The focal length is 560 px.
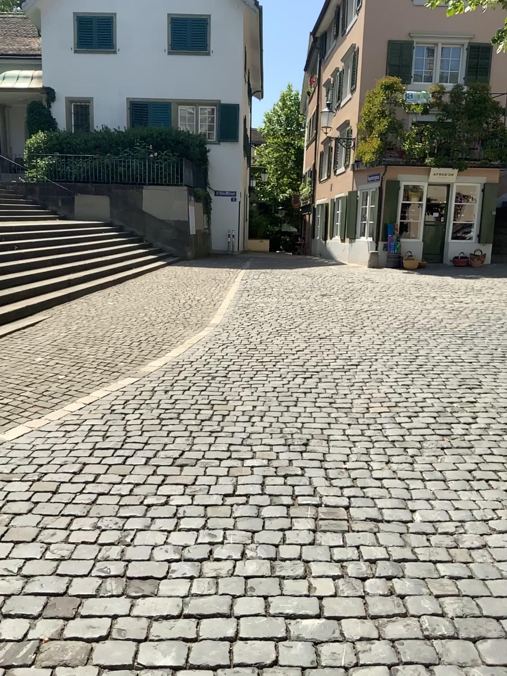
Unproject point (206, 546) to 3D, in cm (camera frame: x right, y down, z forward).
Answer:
(-24, 103, 276)

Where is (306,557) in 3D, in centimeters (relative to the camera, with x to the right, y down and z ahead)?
(24, 105, 266)

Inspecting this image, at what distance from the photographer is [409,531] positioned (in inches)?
114

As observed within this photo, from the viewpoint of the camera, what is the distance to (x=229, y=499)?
320cm

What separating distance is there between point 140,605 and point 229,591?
0.38 m

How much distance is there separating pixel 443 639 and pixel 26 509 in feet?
7.23

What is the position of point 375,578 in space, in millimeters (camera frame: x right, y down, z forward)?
(537, 1081, 2514)

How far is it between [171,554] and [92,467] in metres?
1.08

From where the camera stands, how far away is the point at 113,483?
3.35m

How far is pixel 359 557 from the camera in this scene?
105 inches

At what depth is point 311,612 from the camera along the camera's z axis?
229cm

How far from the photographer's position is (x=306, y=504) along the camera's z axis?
3152 mm

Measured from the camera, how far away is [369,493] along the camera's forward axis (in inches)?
128

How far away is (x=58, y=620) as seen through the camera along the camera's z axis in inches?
88.3

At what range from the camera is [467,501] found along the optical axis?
318 centimetres
